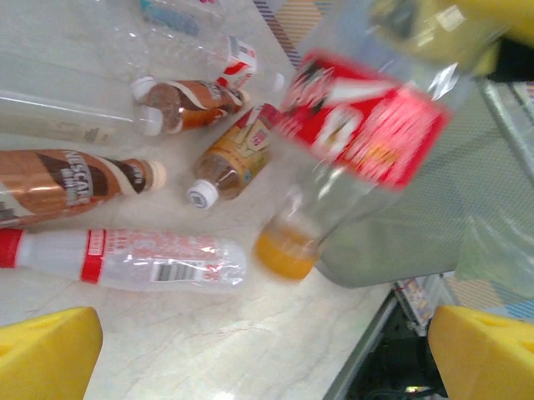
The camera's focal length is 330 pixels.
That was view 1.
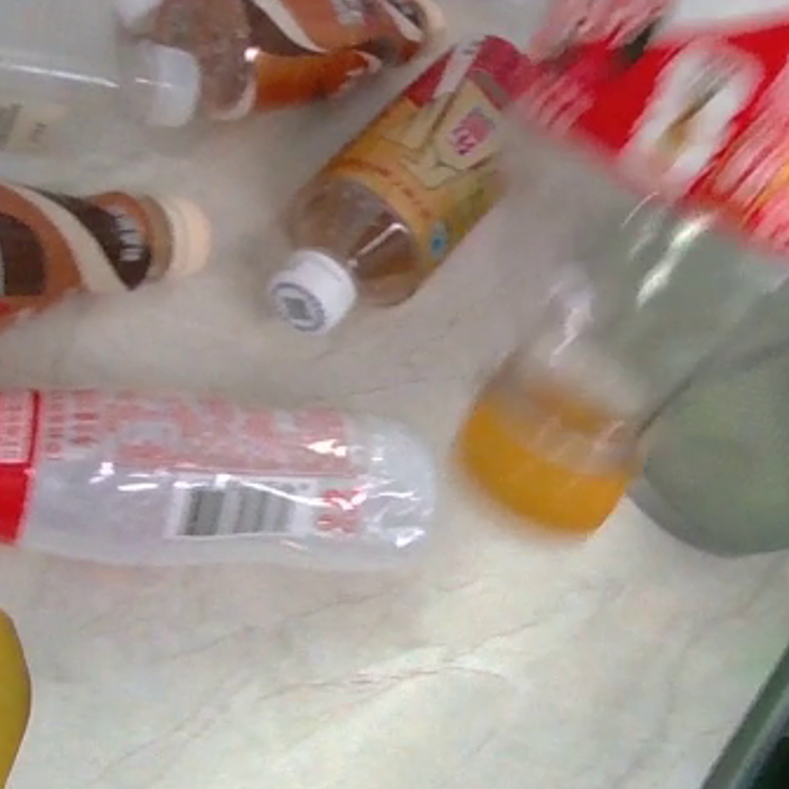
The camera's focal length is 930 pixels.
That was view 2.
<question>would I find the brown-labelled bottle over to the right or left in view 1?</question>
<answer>Left.</answer>
